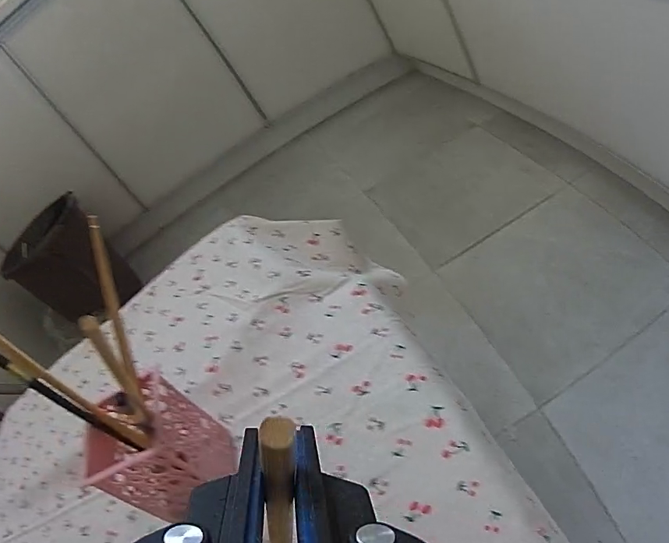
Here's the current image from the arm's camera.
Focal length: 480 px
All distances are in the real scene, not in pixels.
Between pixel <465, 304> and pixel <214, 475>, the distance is 19.0 inches.
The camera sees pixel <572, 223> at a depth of 27.7 inches.
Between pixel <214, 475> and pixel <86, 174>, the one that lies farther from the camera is pixel <86, 174>.
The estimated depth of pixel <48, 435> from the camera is 19.0 inches.
